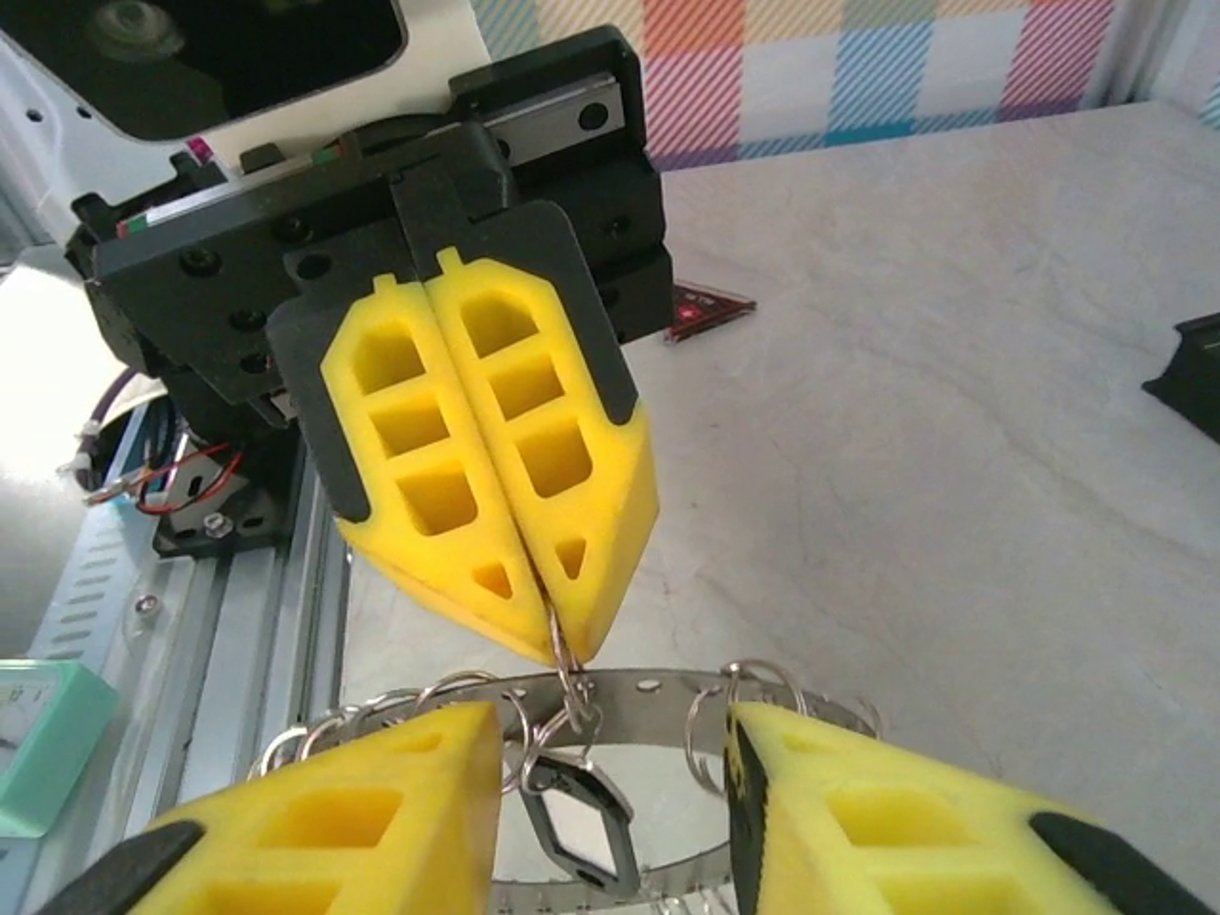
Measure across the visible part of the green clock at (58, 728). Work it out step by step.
True span ≈ 5.7 cm
Endpoints: (58, 662), (58, 813)
Span in pixels = 813 − 662 = 151 px
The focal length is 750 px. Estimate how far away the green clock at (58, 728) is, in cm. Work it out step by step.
Depth = focal length × true span ÷ span in pixels = 750 × 5.7 ÷ 151 = 28.3 cm
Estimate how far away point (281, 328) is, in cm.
11.8
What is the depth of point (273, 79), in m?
0.106
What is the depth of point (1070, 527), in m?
0.354
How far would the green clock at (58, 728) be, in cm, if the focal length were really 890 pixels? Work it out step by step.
Depth = focal length × true span ÷ span in pixels = 890 × 5.7 ÷ 151 = 33.6 cm
